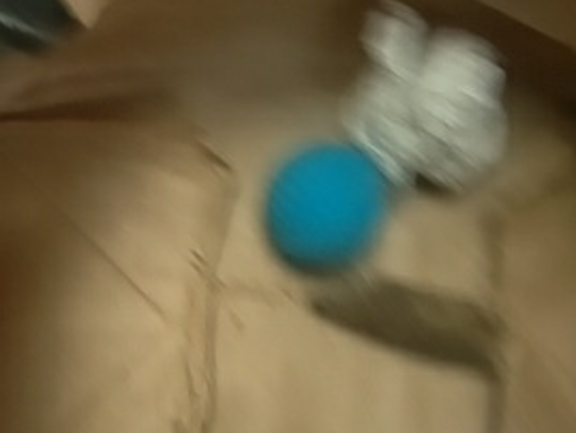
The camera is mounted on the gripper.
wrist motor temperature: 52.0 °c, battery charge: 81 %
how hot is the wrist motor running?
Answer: the wrist motor is at 52.0 °c.
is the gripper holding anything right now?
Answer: nothing that i can see
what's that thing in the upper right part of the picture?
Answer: it's a crumpled white wad, though it's too blurry to tell what it's made of.
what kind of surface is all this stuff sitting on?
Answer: creased brown paper or cardboard
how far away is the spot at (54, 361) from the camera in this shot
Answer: about 0.238m
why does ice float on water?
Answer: ice floats because water expands as it freezes, making ice less dense than liquid water.
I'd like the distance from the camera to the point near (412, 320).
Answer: about 0.252m
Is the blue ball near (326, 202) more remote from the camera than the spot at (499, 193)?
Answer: no
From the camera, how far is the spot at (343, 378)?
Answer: about 0.254m
